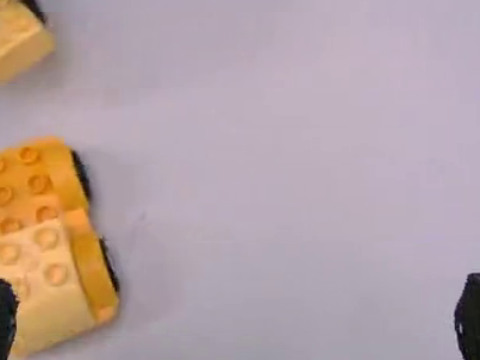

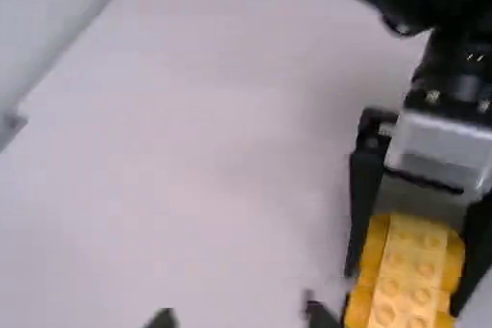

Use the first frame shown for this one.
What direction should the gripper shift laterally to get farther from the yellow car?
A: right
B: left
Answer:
A: right
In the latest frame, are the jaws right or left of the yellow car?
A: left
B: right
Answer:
A: left
